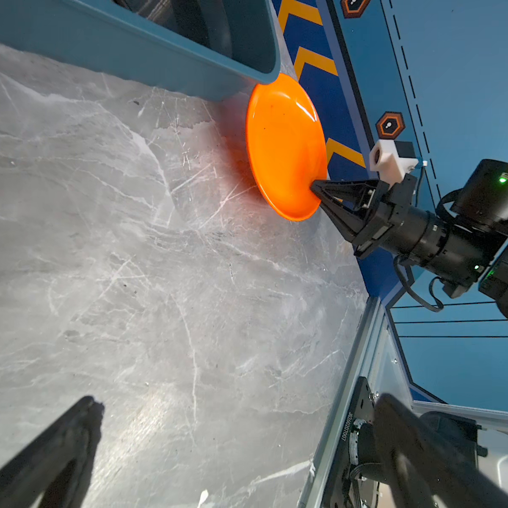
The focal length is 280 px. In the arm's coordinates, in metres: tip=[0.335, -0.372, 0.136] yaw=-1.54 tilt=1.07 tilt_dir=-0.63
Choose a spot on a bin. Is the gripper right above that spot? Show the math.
Bin: at (148, 57)
Going straight down, the gripper lands at: (84, 384)
Offset right in the image: about -0.007 m, ignoring height (the point only appears right of the landing spot because of the viewpoint)
Offset up in the image: about 0.193 m
Image right, in the arm's axes = (cos(yaw), sin(yaw)) = (cos(-1.54), sin(-1.54)) = (0.031, -1.000)
Image up, in the arm's axes = (-sin(yaw), cos(yaw)) = (1.000, 0.031)
Move = offset right * image right + offset up * image up = -0.007 * (0.031, -1.000) + 0.193 * (1.000, 0.031) = (0.193, 0.013) m
Target = tip + move = (0.335, -0.372) + (0.193, 0.013) = (0.528, -0.359) m
Length of the move = sqrt(0.193^2 + 0.013^2) = 0.193 m
Lined up (within 0.02 m)? 0.193 >= 0.02, so no
